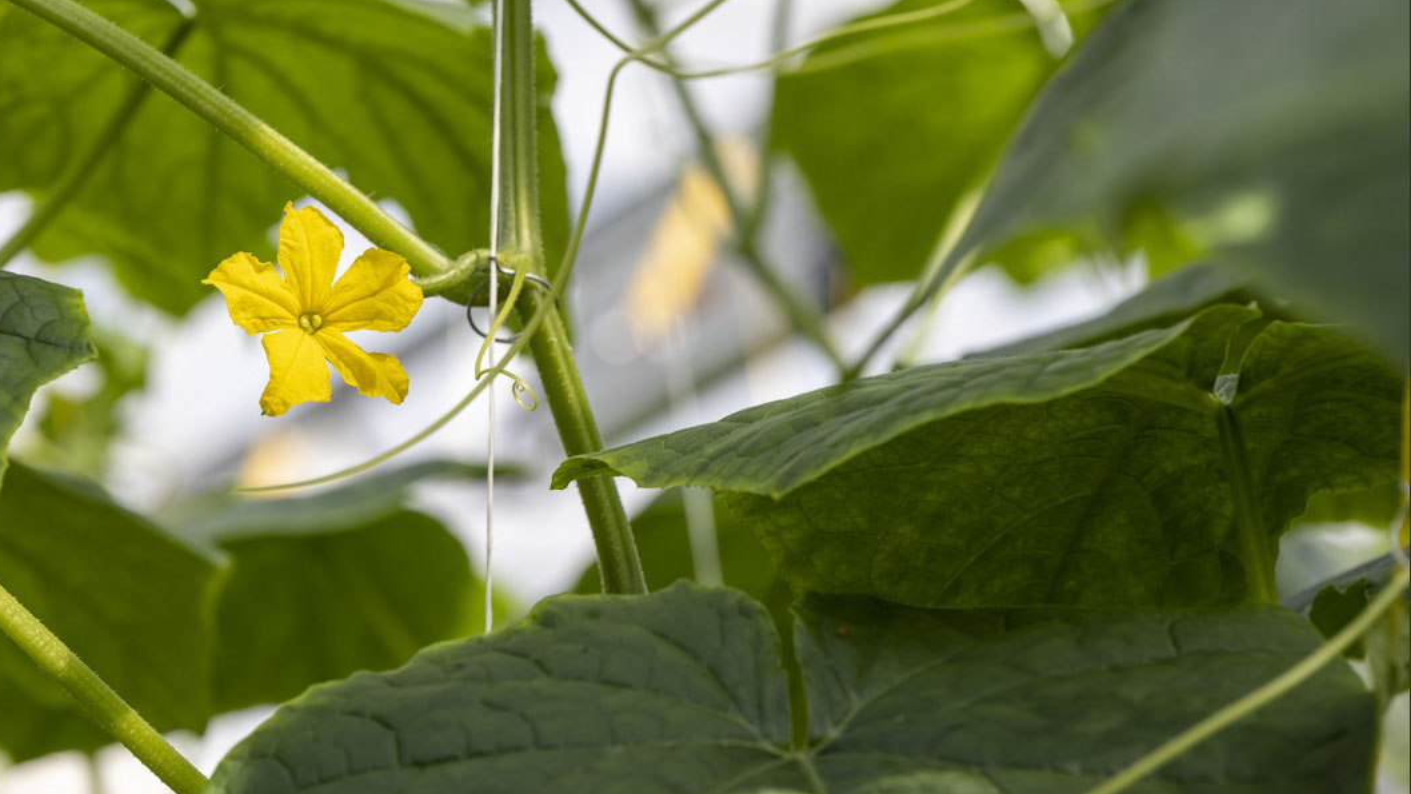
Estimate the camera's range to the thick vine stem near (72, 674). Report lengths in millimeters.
399 millimeters

